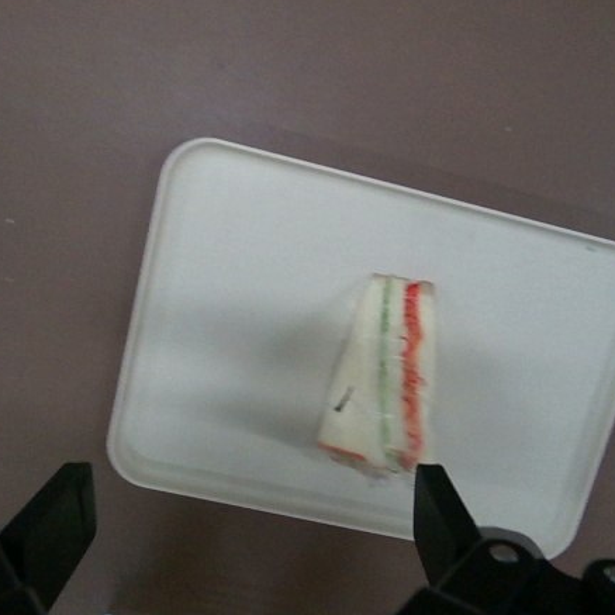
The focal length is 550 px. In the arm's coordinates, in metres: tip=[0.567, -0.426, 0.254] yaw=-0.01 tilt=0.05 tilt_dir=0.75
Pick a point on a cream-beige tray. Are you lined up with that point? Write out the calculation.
Cream-beige tray: pixel (241, 304)
Where the gripper would land: (268, 324)
Error right in the picture ≈ -0.020 m
Error up in the picture ≈ 0.016 m
Picture right, in the arm's axes = (cos(yaw), sin(yaw)) = (cos(-0.01), sin(-0.01)) = (1.000, -0.010)
Picture up, in the arm's axes = (-sin(yaw), cos(yaw)) = (0.010, 1.000)
Move = error right × picture right + error up × picture up = -0.020 × (1.000, -0.010) + 0.016 × (0.010, 1.000) = (-0.020, 0.016) m
New position = tip + move = (0.567, -0.426) + (-0.020, 0.016) = (0.547, -0.410) m
Length of the move = √((-0.020)² + 0.016²) = 0.026 m
Lined up (within 0.02 m)? 0.026 ≥ 0.02, so no
